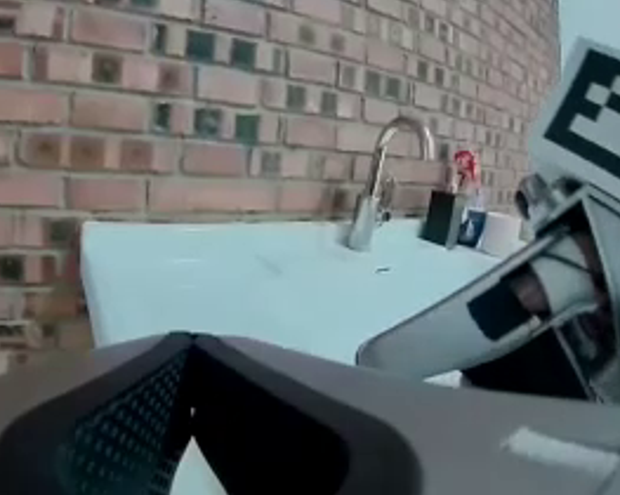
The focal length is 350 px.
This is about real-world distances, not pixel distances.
### How far is the spot at (347, 43) to the spot at (189, 175)? Reply in plain English.
The distance separating the spot at (347, 43) and the spot at (189, 175) is roughly 416 mm.

### From the camera's point of view, how much farther is the spot at (326, 130) than the spot at (137, 95)? Reply in plain English.
With the spot at (137, 95) set to zero depth, the spot at (326, 130) sits at 240 mm.

### How far away from the viewer does the spot at (104, 50) sit? Reply in plain English.
The spot at (104, 50) appears at a camera distance of 381 mm.

### Depth reading at the spot at (361, 199)? Reply in plain English.
The spot at (361, 199) is at a depth of 702 mm.

### From where this photo was taken, how far away is the spot at (347, 43)? Reply in plain English.
The distance between the lens and the spot at (347, 43) is 648 mm.

### What is the distance between the camera and the spot at (189, 175)? Reply in plain English.
The camera sees the spot at (189, 175) at a depth of 527 mm.

### Quick one: depth of the spot at (22, 239)? Reply in plain English.
From where the picture was taken, the spot at (22, 239) is about 394 mm away.

